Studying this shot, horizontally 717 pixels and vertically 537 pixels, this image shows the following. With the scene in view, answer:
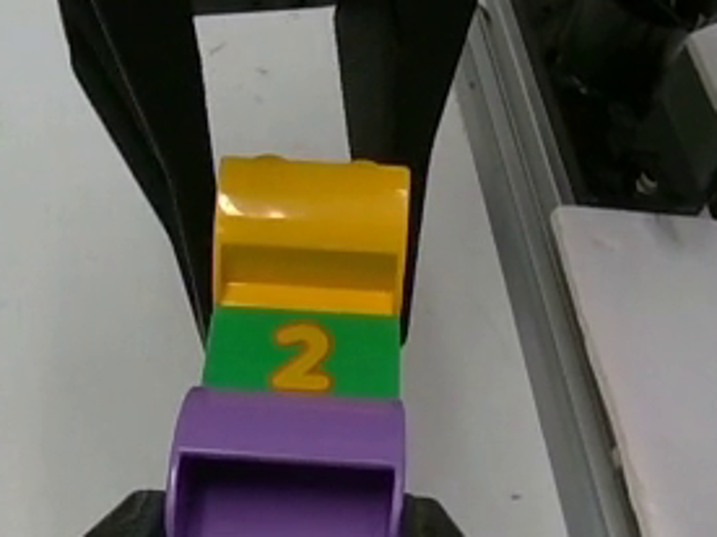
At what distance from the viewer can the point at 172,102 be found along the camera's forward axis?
0.574ft

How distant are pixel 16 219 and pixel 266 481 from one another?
0.33 m

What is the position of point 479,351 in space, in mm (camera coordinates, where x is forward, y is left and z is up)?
(460, -54, -38)

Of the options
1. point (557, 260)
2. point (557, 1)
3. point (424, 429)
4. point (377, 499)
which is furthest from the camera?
point (557, 1)

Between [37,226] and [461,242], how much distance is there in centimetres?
19.6

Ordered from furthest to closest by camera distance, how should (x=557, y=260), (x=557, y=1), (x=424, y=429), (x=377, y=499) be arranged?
(x=557, y=1), (x=557, y=260), (x=424, y=429), (x=377, y=499)

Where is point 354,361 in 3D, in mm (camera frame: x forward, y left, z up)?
(168, 1, -16)

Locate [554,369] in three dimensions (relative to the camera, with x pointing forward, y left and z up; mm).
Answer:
(464, -89, -47)

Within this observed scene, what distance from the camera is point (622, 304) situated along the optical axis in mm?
493

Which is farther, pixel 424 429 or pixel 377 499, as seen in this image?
pixel 424 429

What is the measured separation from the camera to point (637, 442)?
442 mm

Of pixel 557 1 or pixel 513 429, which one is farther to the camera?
pixel 557 1

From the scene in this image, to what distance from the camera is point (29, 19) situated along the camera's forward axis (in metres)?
0.52

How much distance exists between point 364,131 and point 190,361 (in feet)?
0.77

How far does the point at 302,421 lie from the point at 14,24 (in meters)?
0.43

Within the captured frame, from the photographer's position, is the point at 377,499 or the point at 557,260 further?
the point at 557,260

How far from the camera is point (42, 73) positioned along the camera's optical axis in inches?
19.65

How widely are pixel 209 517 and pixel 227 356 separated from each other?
3.3cm

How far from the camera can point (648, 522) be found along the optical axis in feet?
1.37

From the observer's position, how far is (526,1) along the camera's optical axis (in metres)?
0.62

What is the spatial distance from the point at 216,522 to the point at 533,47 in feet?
1.62

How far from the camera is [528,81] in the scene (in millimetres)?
581

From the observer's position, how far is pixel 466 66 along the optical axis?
58.8 cm
